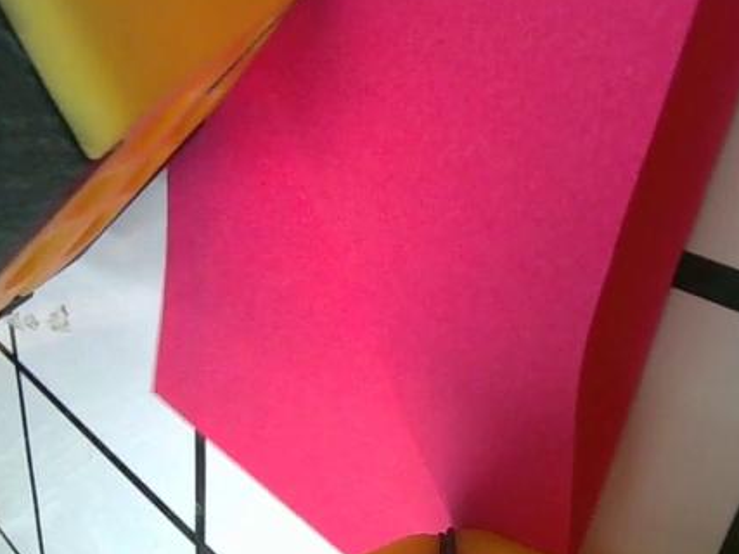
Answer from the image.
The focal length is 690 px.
- What distance separates the point at (584, 219) from the camera? Answer in a sentence.
- The camera is separated from the point at (584, 219) by 7.2 cm.
- Distance of the point at (175, 544) from the lens? Answer in a sentence.
- The point at (175, 544) sits 16.8 cm from the camera.
- From the camera, how far is the point at (693, 276)? Answer in a sentence.
- The image puts the point at (693, 276) at a depth of 6.5 cm.
- The point at (321, 407) vs the point at (738, 317), which is nearer the lens? Answer in a sentence.
- Between the point at (321, 407) and the point at (738, 317), the one closer to the camera is the point at (738, 317).
- Which is closer to where the photo was taken from, the point at (49, 340) or the point at (516, 63)? Answer in a sentence.
- Of the point at (49, 340) and the point at (516, 63), the one in front from the camera's view is the point at (516, 63).
